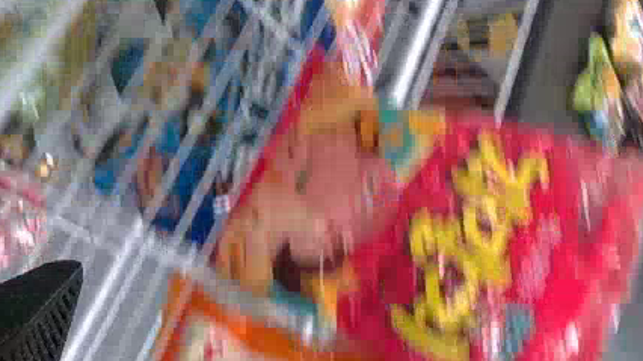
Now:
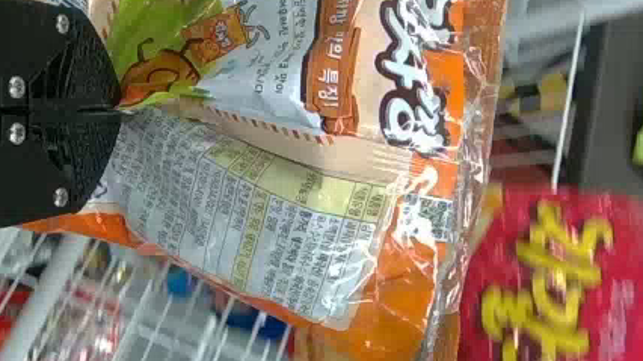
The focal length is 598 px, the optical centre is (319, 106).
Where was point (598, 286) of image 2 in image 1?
[527, 221]
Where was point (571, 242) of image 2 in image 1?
[507, 176]
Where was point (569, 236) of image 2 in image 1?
[507, 170]
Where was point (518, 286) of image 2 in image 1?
[449, 214]
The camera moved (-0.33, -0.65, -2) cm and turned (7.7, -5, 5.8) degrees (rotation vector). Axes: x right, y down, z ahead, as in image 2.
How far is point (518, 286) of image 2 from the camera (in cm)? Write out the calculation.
Same point in image 1: (449, 214)
Lens distortion: small
Without the rotation = (449, 214) rotated by (-7.7, 5, -5.8) degrees = (525, 286)
Shift in x = 525 - 518 = 7 px, too small to triangulate
Estimated depth ≈ 31.6 cm
